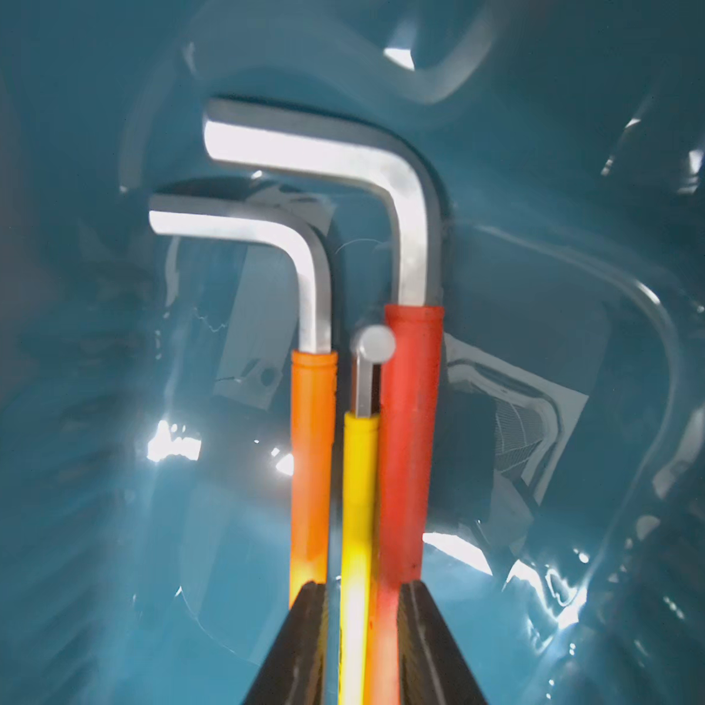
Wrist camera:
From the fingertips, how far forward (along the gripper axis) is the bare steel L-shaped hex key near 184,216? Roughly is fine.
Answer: 2 cm
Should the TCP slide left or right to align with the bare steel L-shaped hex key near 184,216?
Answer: left
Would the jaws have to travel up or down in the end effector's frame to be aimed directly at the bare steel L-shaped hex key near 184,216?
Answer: up
